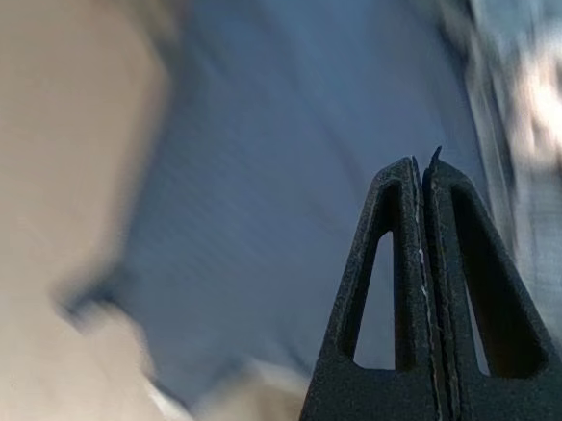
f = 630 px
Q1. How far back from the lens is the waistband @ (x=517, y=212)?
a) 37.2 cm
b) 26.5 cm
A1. a) 37.2 cm

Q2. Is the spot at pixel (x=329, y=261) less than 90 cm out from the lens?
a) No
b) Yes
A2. b) Yes

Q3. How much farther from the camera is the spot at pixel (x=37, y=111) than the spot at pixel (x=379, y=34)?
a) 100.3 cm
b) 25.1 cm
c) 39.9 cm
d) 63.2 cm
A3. d) 63.2 cm

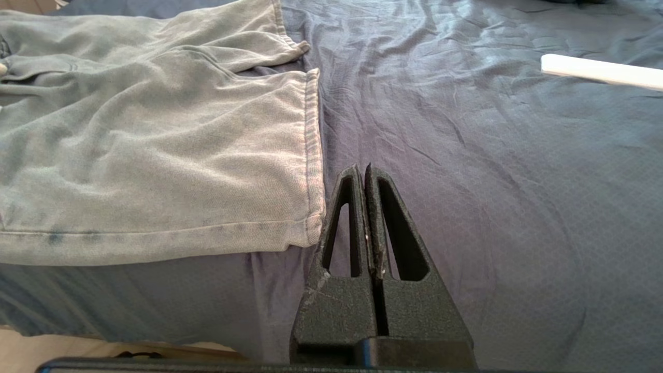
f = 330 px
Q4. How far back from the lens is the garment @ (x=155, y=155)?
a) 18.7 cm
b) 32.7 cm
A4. b) 32.7 cm

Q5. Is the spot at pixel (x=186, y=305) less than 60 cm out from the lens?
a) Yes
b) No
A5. a) Yes

